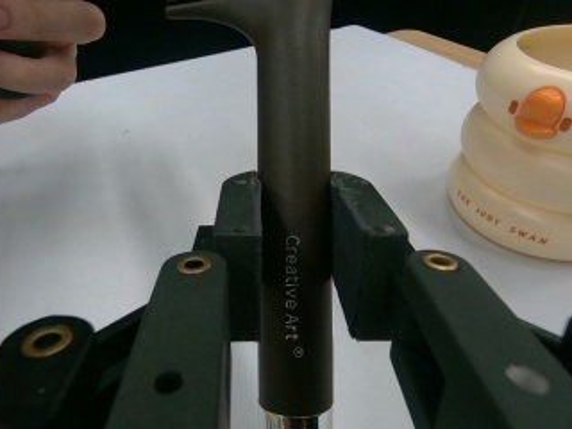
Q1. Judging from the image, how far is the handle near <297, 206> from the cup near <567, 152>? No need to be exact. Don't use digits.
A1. One hundred fifty-six millimetres

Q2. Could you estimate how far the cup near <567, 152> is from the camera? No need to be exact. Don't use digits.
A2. One hundred eighty millimetres

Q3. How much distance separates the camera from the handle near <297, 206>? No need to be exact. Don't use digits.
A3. Eighty-eight millimetres

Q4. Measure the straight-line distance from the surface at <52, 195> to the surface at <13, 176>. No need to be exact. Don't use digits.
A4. Fifty-six millimetres

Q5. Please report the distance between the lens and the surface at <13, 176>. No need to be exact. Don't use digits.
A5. Three hundred three millimetres

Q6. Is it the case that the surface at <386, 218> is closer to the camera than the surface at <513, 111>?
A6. Yes

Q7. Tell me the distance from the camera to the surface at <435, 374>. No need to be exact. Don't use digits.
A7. Sixty-six millimetres

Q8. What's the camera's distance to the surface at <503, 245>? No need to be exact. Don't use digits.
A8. Two hundred twenty-four millimetres

